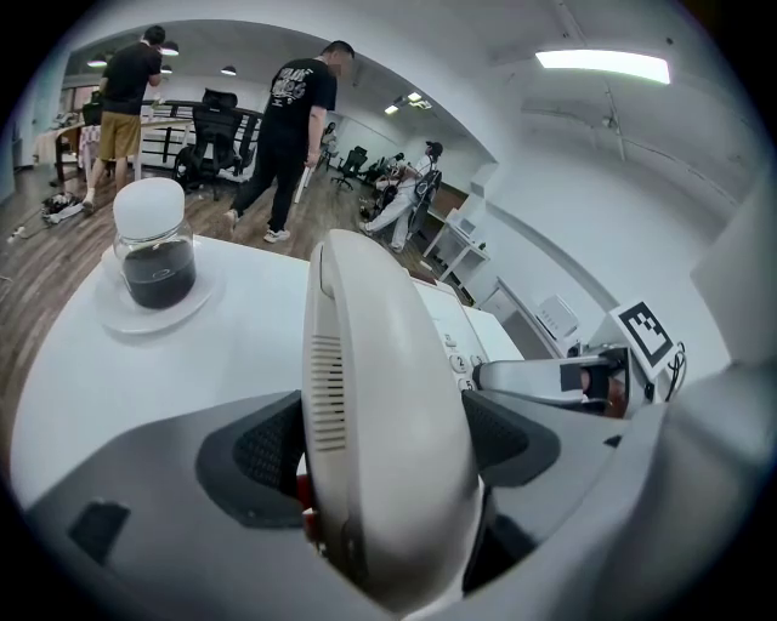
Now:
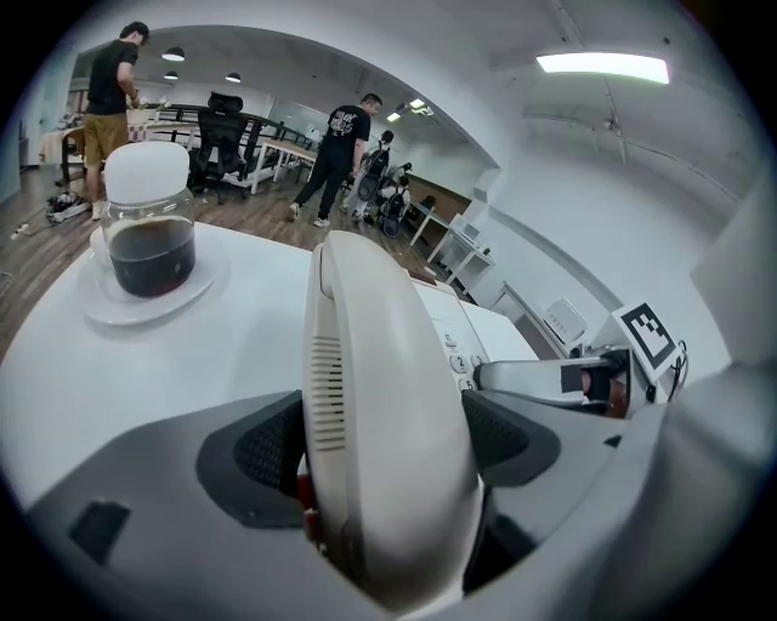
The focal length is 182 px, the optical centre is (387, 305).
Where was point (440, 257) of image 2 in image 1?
[436, 251]
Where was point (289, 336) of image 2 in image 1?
[281, 341]
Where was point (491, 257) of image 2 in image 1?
[486, 252]
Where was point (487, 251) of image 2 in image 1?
[482, 246]
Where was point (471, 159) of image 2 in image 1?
[469, 153]
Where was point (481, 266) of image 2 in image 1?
[476, 260]
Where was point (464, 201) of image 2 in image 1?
[461, 196]
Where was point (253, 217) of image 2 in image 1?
[249, 212]
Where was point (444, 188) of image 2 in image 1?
[441, 182]
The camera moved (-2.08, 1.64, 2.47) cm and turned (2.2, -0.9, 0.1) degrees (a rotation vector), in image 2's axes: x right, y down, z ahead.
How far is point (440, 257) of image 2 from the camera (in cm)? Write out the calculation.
In image 1: (436, 251)
Lens distortion: small
With the camera's turn undone = (436, 251) rotated by (-2.2, 0.9, -0.1) degrees = (438, 258)
Disparity in x = 438 − 440 = -2 px, too small to triangulate
Depth by eye ≈ 349.9 cm
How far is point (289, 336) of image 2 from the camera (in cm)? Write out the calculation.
In image 1: (281, 341)
Lens distortion: too large to triangulate
Depth by eye ≈ 13.8 cm
